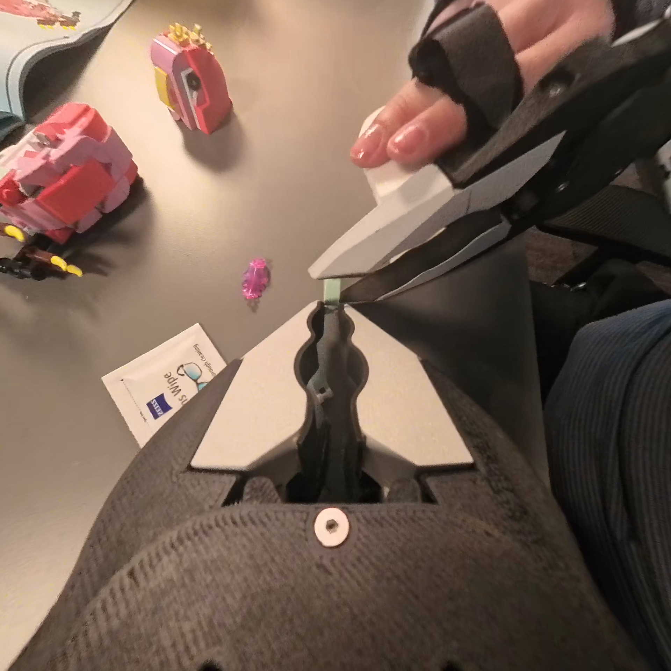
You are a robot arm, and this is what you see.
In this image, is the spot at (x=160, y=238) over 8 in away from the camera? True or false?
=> false
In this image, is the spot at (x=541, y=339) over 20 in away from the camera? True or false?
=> false
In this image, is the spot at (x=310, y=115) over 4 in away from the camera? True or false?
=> true
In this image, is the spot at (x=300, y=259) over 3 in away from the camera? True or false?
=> true
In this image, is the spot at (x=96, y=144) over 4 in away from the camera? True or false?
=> true
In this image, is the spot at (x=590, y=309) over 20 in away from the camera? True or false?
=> false
